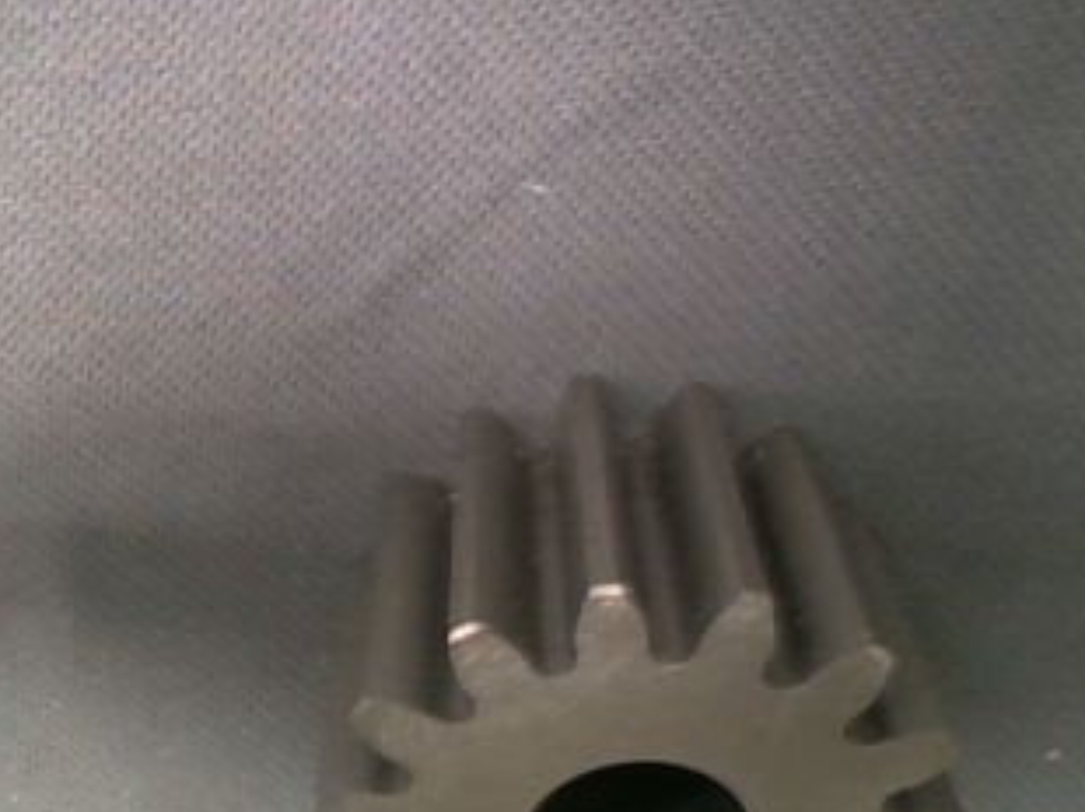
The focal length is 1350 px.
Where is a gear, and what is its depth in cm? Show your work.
Pixel: (642, 757)
Endpoints: (341, 719), (939, 719)
Apparent size = 939 - 341 = 598 px
True size ≈ 3.8 cm
Distance = focal length * true size / apparent size = 1350 * 3.8 / 598 = 8.6 cm
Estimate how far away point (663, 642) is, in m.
0.083
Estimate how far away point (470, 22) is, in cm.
9.2
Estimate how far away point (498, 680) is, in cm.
8.2
